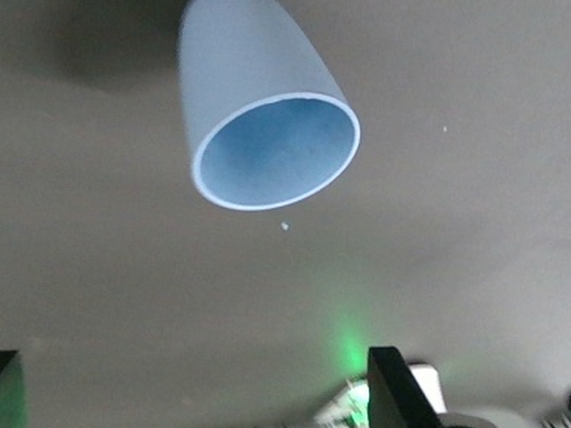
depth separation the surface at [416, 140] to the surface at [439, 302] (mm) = 249
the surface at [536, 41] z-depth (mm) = 384
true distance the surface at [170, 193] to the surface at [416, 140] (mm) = 182
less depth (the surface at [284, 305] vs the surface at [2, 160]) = surface at [2, 160]
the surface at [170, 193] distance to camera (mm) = 408
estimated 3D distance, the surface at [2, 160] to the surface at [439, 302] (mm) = 502
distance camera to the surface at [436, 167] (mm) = 469
